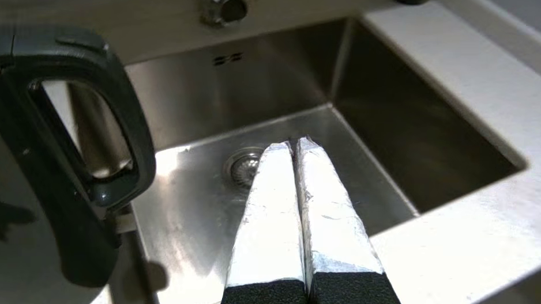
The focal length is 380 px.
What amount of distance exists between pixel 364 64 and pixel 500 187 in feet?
1.150

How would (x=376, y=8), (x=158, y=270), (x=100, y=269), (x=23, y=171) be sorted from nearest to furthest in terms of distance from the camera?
1. (x=23, y=171)
2. (x=100, y=269)
3. (x=158, y=270)
4. (x=376, y=8)

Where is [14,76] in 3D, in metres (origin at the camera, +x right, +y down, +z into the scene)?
(-0.133, -0.039, 0.191)

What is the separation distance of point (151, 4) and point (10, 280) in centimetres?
49.0

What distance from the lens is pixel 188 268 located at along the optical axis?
1.910 feet

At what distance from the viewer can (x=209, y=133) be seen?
747 millimetres

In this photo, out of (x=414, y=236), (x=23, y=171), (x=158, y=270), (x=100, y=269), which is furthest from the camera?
(x=158, y=270)

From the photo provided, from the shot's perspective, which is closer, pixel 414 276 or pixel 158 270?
pixel 414 276

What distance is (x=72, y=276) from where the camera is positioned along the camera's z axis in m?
0.287

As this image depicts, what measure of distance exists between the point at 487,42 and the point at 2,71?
2.279 ft

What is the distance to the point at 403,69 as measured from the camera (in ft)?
2.061

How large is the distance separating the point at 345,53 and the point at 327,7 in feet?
0.315

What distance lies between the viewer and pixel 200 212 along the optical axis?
648 mm

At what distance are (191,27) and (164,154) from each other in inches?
9.60

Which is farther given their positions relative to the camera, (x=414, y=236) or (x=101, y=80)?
(x=414, y=236)

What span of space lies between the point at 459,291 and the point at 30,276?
14.60 inches

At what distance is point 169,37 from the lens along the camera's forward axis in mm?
606

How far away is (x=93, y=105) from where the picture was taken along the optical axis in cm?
57.9

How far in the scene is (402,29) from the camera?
0.660 m

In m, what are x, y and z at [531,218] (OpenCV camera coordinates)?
(0.292, 0.075, 0.421)

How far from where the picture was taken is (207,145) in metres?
0.745

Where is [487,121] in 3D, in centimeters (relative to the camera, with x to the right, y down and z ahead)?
(29.6, -4.2, 52.3)

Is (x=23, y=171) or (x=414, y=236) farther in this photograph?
(x=414, y=236)
